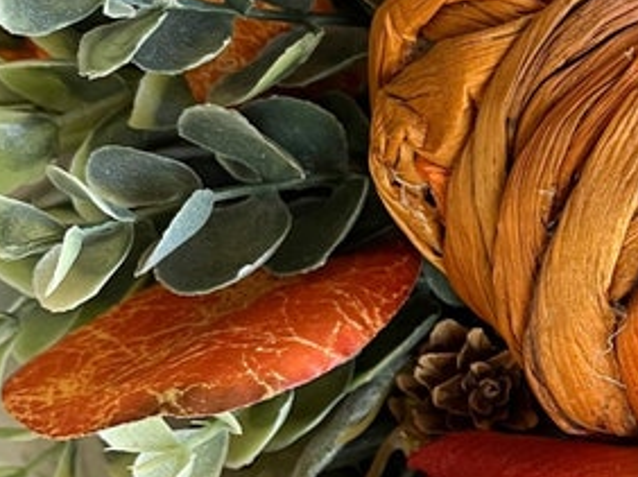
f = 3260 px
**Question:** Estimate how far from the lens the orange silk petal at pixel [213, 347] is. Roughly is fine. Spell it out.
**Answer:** Fifty-three centimetres

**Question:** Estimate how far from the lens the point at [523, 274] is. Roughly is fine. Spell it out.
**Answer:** Fifty-one centimetres

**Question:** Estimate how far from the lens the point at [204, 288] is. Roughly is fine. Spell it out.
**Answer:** Fifty-four centimetres

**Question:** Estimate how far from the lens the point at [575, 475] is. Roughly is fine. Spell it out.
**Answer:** Fifty-three centimetres

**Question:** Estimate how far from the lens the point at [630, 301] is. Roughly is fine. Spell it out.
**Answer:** Fifty centimetres

